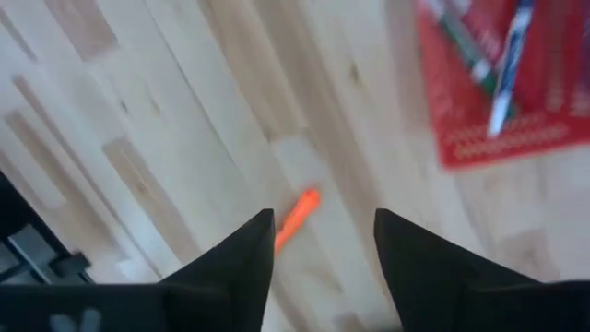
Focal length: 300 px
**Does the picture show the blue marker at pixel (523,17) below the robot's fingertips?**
no

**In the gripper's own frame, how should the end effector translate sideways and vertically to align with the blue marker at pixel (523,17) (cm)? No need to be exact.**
right: 16 cm, then up: 8 cm

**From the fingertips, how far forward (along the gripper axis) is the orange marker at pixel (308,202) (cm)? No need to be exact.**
about 18 cm

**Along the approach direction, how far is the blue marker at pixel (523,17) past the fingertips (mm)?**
about 149 mm

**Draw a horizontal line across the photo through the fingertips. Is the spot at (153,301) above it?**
no

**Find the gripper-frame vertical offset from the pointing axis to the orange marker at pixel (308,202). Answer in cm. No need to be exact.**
down: 9 cm

